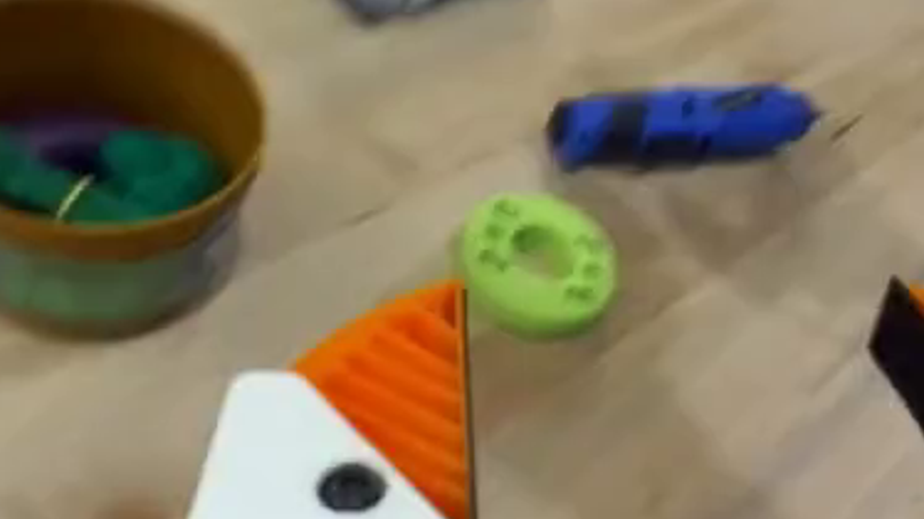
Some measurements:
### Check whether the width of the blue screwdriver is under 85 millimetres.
Yes.

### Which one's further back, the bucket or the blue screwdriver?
The blue screwdriver.

